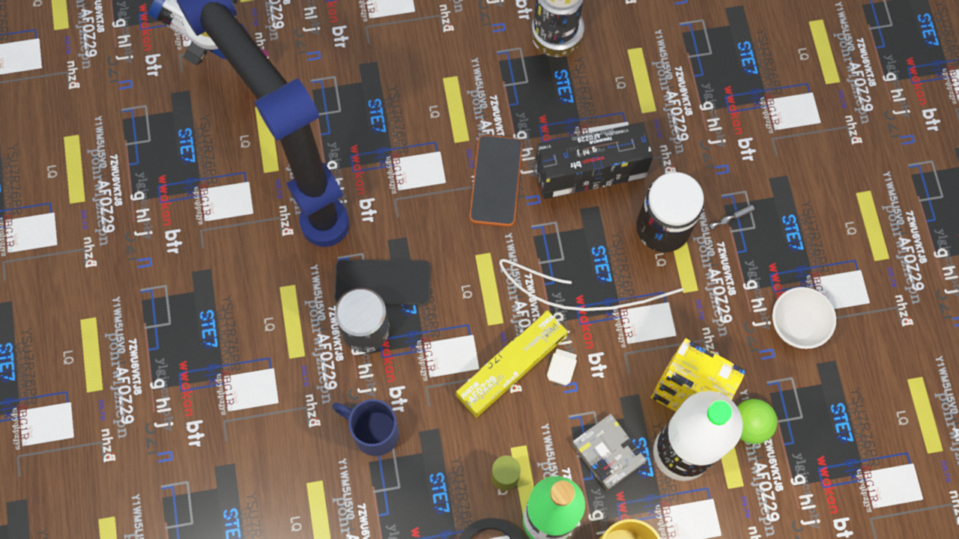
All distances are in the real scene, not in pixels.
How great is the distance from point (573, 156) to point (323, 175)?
40.1cm

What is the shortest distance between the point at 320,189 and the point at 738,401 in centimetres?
71.0

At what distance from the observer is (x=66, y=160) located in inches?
84.12

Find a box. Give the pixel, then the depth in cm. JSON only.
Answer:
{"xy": [696, 376], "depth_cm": 188.0}

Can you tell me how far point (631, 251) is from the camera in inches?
82.75

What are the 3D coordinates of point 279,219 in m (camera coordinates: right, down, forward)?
(-0.317, -0.079, 2.111)

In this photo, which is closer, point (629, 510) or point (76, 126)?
point (629, 510)

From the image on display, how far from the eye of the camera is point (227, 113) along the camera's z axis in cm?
216.4

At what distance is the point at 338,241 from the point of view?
2091mm

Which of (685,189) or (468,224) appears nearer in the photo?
(685,189)

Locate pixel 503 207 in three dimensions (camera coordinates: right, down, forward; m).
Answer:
(0.037, -0.098, 2.113)

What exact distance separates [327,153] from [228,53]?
0.402 metres

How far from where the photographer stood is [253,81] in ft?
5.672

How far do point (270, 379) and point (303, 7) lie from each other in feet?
2.080

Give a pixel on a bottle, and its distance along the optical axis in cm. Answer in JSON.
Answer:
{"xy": [697, 436], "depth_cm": 175.6}

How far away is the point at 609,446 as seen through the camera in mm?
1983

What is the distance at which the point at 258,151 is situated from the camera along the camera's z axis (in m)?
2.145

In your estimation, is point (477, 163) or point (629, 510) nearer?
point (629, 510)

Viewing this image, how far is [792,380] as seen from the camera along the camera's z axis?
6.704 feet
